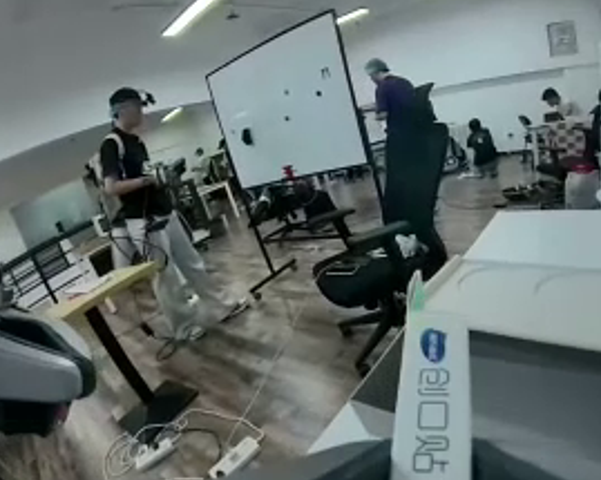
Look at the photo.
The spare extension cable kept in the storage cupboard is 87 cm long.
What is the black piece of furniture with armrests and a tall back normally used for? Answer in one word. Sitting
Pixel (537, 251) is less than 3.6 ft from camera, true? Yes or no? Yes
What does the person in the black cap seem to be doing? They seem to be standing and operating or holding some equipment in front of them.
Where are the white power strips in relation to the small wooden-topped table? The white power strips are on the floor next to the base of the small table.
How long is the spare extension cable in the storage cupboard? 87 cm
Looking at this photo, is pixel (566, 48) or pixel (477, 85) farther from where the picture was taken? Pixel (477, 85)
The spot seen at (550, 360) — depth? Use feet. 0.9 ft
